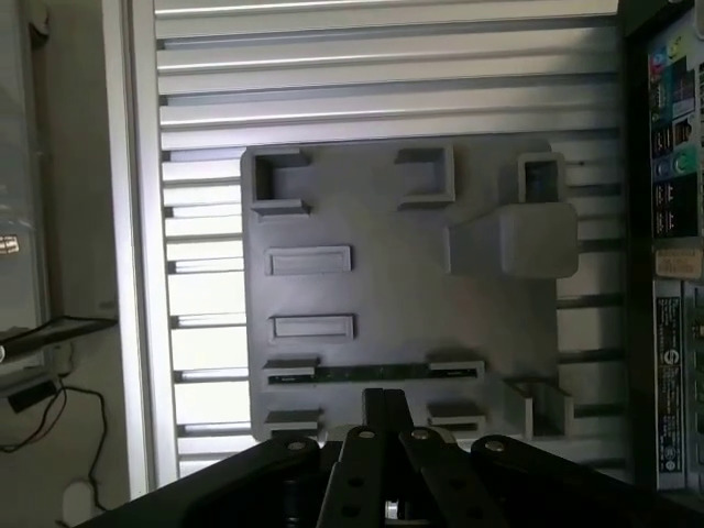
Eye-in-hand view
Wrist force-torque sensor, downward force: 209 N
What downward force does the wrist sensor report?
The wrist sensor reports a downward force of 209 N.
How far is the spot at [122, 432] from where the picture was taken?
1187 mm
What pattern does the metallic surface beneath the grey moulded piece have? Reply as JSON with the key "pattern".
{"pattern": "parallel horizontal slats"}
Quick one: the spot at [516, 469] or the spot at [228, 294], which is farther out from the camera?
the spot at [228, 294]
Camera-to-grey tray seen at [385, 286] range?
301 mm
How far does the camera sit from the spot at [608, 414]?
309 mm
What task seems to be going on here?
Possibly assembling or dismantling computer hardware
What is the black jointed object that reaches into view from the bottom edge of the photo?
It is the robot's or hand-held device's gripper.
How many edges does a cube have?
A cube has 12 edges.
